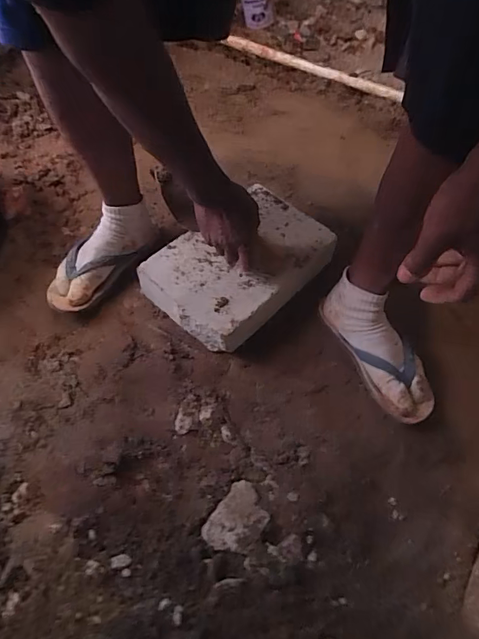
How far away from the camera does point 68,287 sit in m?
0.70

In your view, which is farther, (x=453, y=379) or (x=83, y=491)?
(x=453, y=379)

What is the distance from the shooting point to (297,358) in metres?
0.72

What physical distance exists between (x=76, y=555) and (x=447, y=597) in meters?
0.46

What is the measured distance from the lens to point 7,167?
1.00 metres

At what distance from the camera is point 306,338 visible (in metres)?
0.75

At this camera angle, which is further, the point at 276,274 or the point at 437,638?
the point at 276,274

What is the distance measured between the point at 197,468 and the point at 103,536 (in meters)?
0.15

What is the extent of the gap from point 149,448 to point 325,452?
259mm

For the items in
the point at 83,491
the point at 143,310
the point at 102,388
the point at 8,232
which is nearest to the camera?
the point at 83,491

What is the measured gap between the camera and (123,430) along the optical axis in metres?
0.63

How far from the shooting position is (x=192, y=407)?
65.5 centimetres

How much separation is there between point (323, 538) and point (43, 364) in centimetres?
49.8

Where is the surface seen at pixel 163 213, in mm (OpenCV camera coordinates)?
(-155, -218, 866)

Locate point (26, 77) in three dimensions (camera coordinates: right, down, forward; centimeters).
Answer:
(-55.3, -62.7, 109.3)

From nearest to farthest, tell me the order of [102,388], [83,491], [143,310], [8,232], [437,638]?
1. [437,638]
2. [83,491]
3. [102,388]
4. [143,310]
5. [8,232]

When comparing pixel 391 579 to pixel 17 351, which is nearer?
pixel 391 579

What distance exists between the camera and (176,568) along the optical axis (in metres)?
0.53

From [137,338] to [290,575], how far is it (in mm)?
410

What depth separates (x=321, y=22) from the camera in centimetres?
133.5

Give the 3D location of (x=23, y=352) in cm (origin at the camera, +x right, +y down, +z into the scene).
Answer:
(-35.7, 5.5, 69.5)

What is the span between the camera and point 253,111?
1.14m

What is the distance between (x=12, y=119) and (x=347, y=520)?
1.12m
